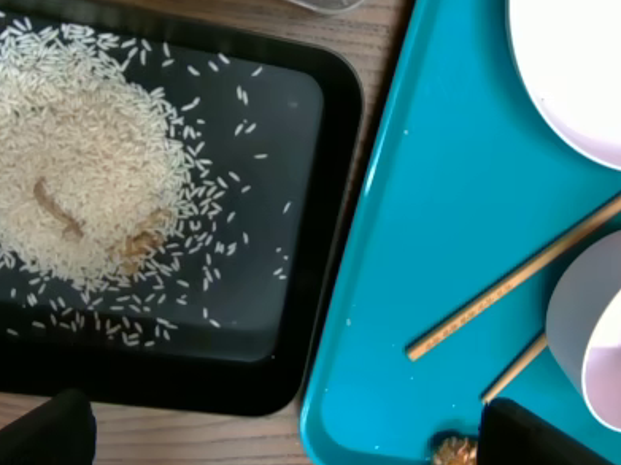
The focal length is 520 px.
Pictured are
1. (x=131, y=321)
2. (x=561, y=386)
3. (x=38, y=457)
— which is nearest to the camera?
(x=38, y=457)

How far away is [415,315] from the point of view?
0.309 m

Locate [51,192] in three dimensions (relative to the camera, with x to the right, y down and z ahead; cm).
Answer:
(-13.2, -2.0, 25.7)

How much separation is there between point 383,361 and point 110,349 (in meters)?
0.160

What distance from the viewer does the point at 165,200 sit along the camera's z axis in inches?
10.54

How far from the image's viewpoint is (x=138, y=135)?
25.6cm

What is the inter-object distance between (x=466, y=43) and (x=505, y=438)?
0.763 feet

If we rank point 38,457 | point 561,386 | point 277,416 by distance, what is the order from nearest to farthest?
point 38,457 → point 277,416 → point 561,386

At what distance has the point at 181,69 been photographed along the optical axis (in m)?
0.252

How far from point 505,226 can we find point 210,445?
0.724 ft

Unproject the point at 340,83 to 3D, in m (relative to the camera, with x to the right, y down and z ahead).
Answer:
(0.015, -0.075, 0.261)

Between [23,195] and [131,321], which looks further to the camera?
[131,321]

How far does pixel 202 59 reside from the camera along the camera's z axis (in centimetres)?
25.3

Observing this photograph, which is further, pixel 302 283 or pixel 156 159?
pixel 302 283

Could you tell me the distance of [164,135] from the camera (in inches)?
10.18

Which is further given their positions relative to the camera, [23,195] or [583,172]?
[583,172]

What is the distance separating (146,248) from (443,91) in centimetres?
17.9

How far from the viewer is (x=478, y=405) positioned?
1.093 feet

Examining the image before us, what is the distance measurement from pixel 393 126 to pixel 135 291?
16.4 cm

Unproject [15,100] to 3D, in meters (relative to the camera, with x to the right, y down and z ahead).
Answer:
(-0.143, -0.064, 0.243)

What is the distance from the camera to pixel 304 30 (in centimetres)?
25.8

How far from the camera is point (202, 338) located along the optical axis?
0.293 meters

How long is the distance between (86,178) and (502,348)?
0.262 metres
